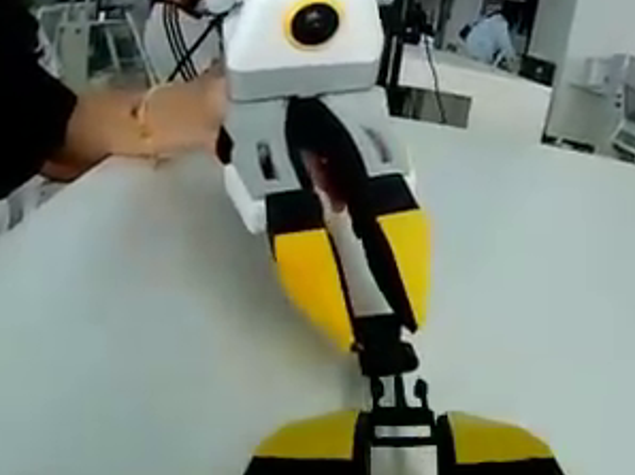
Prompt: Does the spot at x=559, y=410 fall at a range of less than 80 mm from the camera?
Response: no

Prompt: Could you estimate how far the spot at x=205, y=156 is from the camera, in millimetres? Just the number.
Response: 386

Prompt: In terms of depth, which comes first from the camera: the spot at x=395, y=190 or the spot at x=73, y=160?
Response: spot at x=395, y=190

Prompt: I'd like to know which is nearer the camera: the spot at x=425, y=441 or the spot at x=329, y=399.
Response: spot at x=425, y=441

